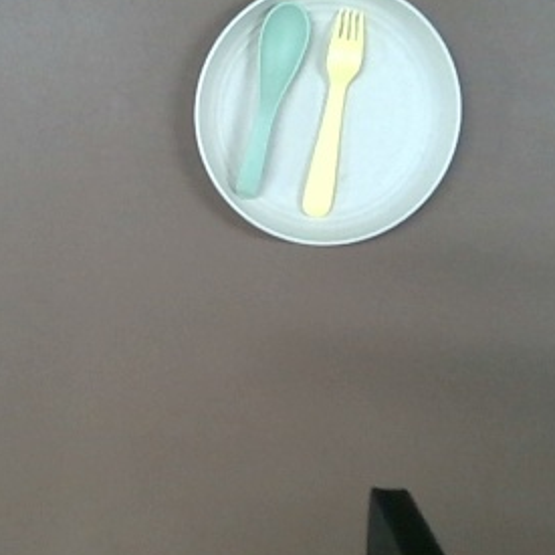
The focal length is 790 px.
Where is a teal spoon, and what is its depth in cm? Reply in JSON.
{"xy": [287, 27], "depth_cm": 58.6}
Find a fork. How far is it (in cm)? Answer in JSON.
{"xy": [346, 55], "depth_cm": 59.0}
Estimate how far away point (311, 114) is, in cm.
61.1
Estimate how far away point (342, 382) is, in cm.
64.5
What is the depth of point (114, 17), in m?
0.610
